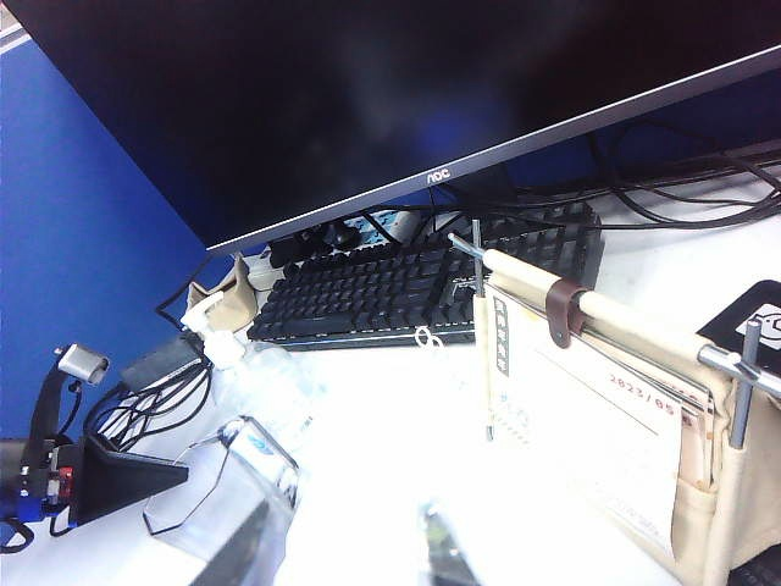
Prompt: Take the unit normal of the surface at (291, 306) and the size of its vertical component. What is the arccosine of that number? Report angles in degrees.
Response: around 6°

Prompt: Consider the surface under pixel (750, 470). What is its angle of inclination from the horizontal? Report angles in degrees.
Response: around 89°

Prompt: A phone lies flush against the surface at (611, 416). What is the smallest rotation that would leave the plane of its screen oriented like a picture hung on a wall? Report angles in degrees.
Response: around 22°

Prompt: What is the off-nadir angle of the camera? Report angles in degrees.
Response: around 58°

